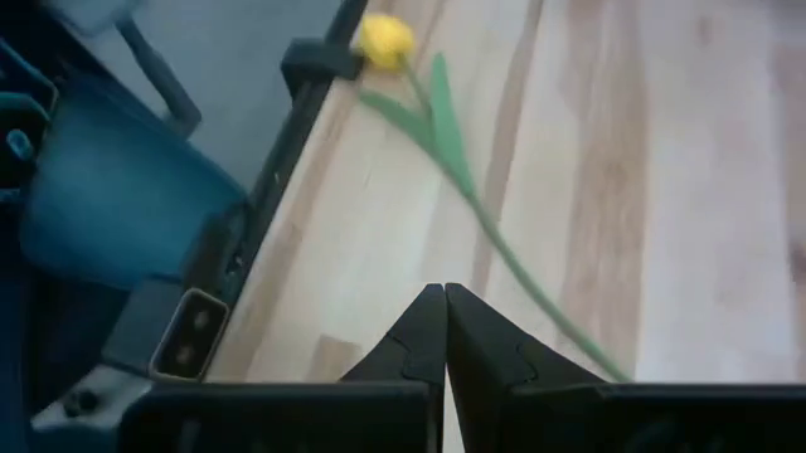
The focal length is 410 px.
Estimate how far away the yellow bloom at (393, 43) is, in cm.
31.3
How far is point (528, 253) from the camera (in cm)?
25.4
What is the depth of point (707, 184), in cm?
27.2
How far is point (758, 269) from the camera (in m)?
0.249
